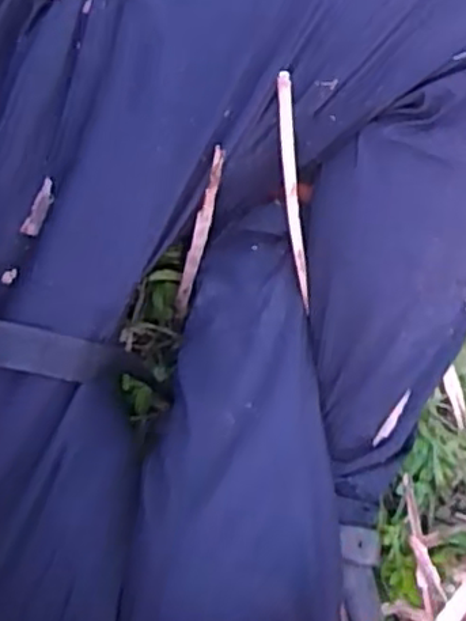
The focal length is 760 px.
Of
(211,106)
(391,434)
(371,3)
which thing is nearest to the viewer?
(371,3)

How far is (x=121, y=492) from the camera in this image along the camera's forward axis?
0.492 meters

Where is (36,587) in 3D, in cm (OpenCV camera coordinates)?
(-9.9, 13.8, 44.8)

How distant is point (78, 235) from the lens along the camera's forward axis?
0.452m

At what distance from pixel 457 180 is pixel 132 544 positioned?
27.0 centimetres

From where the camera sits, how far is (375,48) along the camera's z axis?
390mm

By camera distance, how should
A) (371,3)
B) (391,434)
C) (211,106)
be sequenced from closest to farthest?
(371,3)
(211,106)
(391,434)

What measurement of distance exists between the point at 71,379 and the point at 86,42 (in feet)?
0.649

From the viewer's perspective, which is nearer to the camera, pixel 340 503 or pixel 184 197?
pixel 184 197

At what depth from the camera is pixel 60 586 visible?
17.72 inches

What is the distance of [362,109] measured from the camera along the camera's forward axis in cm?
41.1

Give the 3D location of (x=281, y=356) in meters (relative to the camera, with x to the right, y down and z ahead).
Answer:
(0.031, 0.025, 0.476)

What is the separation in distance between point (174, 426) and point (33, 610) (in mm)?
113

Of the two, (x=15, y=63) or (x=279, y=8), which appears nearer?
(x=279, y=8)

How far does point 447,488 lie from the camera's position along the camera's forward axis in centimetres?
57.4

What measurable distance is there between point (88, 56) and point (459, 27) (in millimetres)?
222

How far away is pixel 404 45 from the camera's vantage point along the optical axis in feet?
1.259

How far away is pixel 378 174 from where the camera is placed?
423mm

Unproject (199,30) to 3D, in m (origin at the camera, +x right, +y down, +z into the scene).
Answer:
(-0.021, -0.165, 0.433)

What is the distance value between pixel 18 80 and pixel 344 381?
268 millimetres

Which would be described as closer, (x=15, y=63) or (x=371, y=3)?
(x=371, y=3)

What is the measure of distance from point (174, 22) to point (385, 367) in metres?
0.243

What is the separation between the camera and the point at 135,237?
45.5 centimetres
